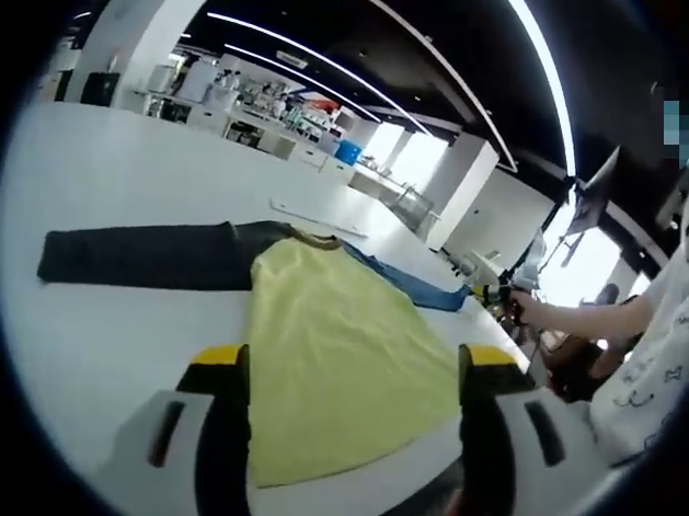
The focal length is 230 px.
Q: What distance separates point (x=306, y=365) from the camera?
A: 0.230 metres
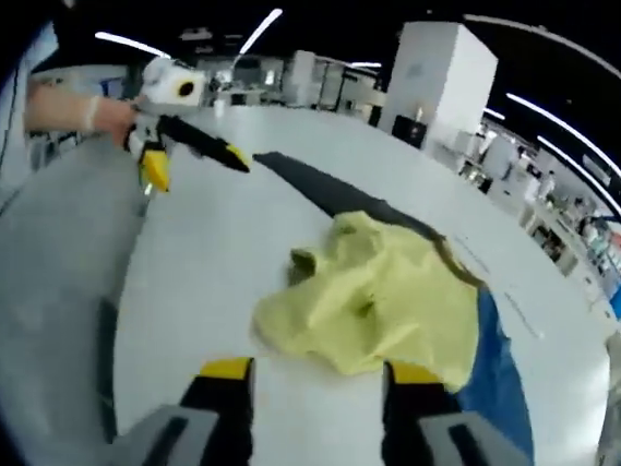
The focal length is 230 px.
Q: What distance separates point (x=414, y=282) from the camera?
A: 0.281 metres
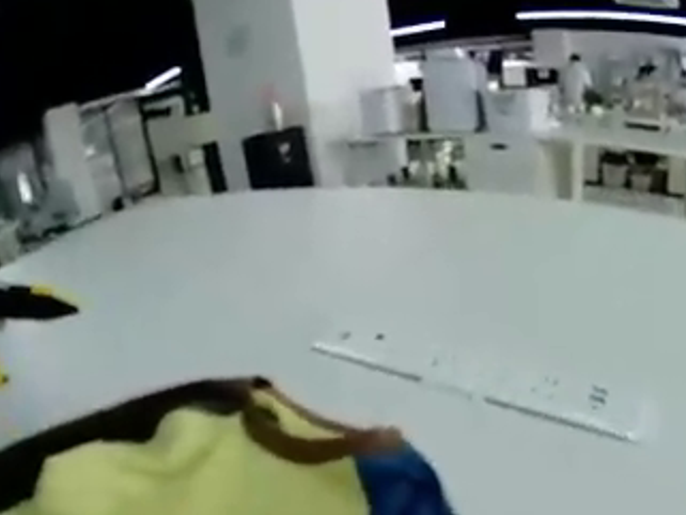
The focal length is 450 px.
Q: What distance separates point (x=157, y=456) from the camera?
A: 0.281 metres
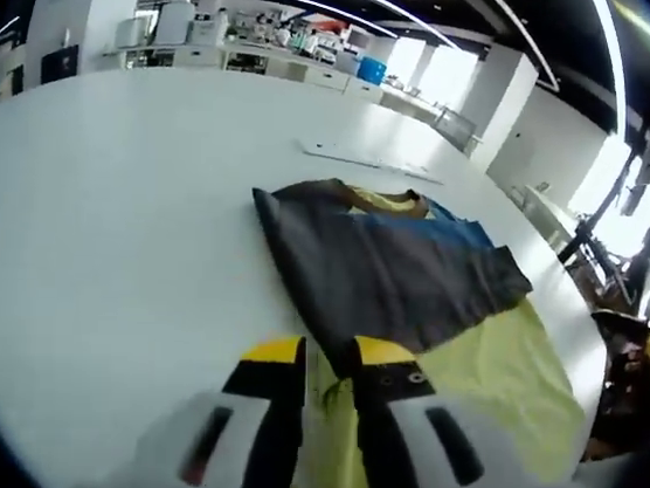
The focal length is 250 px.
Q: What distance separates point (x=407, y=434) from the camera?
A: 0.048 metres
